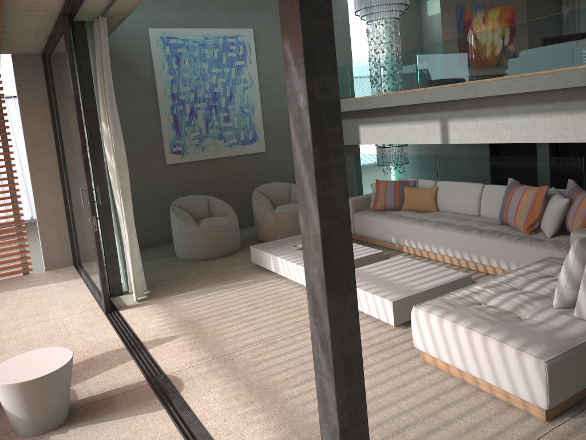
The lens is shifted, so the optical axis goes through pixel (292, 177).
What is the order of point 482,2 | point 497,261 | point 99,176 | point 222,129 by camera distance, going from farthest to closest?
point 482,2 > point 222,129 > point 99,176 > point 497,261

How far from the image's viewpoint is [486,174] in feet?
22.8

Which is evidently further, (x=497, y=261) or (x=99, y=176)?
(x=99, y=176)

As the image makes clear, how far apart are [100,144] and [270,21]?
427 cm

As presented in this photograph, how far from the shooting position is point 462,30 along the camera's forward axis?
10.1m

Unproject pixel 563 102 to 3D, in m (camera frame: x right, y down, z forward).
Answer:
(2.87, -0.79, 5.35)

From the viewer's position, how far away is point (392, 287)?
14.0 ft

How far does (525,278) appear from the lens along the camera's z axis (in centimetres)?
372

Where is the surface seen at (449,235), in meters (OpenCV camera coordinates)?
(1.67, 0.61, 5.39)

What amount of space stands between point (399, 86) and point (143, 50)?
381 cm

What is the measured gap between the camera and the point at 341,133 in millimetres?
1609

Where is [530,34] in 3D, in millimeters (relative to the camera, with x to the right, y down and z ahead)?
(2570, -1546, 5479)

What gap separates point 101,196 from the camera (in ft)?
17.8

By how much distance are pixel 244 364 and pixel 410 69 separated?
489 centimetres

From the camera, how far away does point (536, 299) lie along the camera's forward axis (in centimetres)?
333

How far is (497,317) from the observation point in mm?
3123

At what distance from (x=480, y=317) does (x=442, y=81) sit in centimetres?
416

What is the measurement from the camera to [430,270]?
4.62 meters

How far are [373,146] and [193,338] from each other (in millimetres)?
6535

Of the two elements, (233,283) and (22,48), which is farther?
(22,48)

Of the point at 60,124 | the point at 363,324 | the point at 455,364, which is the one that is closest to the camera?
the point at 455,364

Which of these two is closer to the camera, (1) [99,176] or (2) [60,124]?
(1) [99,176]

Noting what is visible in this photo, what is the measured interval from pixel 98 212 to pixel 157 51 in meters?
3.13
